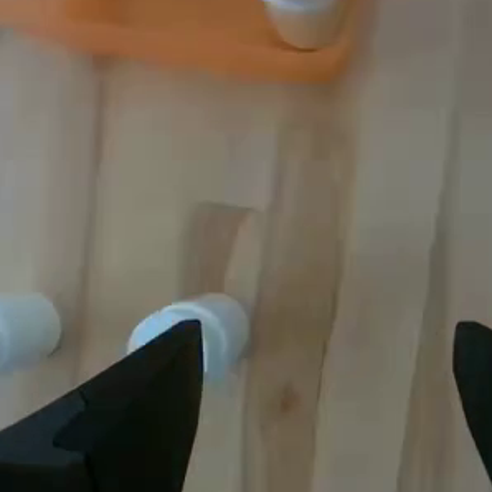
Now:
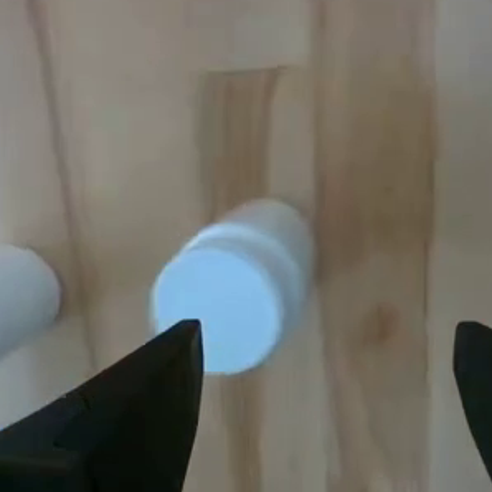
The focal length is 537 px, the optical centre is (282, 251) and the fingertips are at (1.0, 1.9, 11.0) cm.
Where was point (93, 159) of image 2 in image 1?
[109, 244]
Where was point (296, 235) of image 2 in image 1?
[237, 321]
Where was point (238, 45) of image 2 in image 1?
[223, 189]
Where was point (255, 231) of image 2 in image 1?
[205, 313]
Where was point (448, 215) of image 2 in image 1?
[343, 328]
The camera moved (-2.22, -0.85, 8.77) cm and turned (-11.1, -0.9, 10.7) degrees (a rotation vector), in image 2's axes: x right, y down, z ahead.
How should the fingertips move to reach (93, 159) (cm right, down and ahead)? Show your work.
In image 1: (109, 244)
Lens distortion: small, but the parallax is too slight for a reliable depth
Depth by eye ≈ 20.9 cm
Right of the camera = (x - centre x) · depth / focal length = (93 - 282) · 20.9 / 537 = -7.4 cm
Down from the camera = (y - centre y) · depth / focal length = (159 - 251) · 20.9 / 537 = -3.6 cm
From the fingertips = (right, down, depth) - fingertips = (-7.4, -3.6, 20.9) - (1.0, 1.9, 11.0) = (-8.4, -5.5, 9.9) cm
Between the fingers? no
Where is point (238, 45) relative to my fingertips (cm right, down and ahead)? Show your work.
In image 1: (223, 189)
Lens distortion: small
Without the rotation = (223, 189) rotated by (11.1, 0.9, -10.7) degrees = (208, 93)
Disparity in y = 93 - 45 = 48 px
Pixels from centre = 93 - 251 = -158 px
Depth = (focal length · move down - pixels from centre · move ahead) / disparity = (537 · (-0.85) - (-158) · 8.77) / 48 = (-456.45 - (-1385.66)) / 48 = 929.21 / 48 = 19.4 cm
Right of the camera = (x - centre x) · depth / focal length = (238 - 282) · 19.4 / 537 = -1.6 cm
Down from the camera = (y - centre y) · depth / focal length = (45 - 251) · 19.4 / 537 = -7.4 cm
From the fingertips = (right, down, depth) - fingertips = (-1.6, -7.4, 19.4) - (1.0, 1.9, 11.0) = (-2.6, -9.3, 8.4) cm
Between the fingers? no
